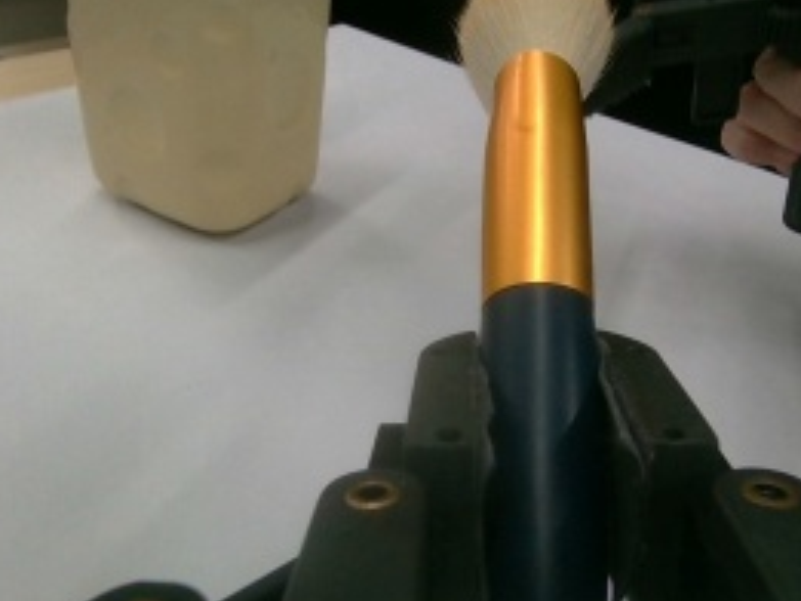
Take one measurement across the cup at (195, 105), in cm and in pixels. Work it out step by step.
Actual size ≈ 9.6 cm
Edges: (81, 105), (320, 105)
Size in pixels = 320 - 81 = 239 px
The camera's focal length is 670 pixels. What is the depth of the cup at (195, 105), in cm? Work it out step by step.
Depth = focal length * actual size / size in pixels = 670 * 9.6 / 239 = 26.9 cm
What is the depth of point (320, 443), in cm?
21.7
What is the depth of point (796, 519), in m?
0.057
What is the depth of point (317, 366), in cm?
24.5
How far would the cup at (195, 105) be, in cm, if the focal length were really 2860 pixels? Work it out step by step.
Depth = focal length * actual size / size in pixels = 2860 * 9.6 / 239 = 114.9 cm
